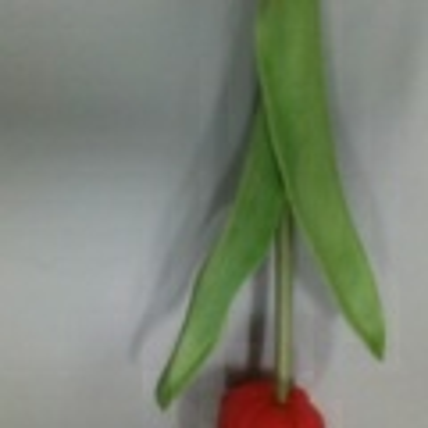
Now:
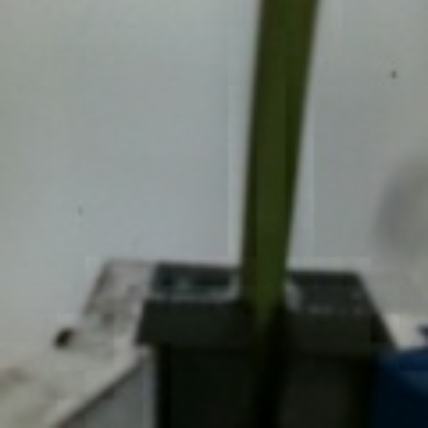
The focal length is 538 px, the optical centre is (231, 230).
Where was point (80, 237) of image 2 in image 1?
out of view
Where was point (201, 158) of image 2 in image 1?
out of view
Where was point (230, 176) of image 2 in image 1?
out of view
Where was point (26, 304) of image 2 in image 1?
out of view
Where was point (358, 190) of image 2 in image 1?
out of view
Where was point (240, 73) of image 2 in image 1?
out of view
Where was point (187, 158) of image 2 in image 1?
out of view
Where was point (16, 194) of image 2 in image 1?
out of view
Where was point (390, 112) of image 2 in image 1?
out of view
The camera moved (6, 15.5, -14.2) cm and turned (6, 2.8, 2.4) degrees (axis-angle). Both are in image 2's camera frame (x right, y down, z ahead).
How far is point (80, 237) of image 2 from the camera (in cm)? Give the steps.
In image 1: out of view, so can't triangulate
Depth by eye ~ 34.7 cm
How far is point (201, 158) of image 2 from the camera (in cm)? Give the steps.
In image 1: out of view, so can't triangulate
Depth by eye ~ 33.9 cm
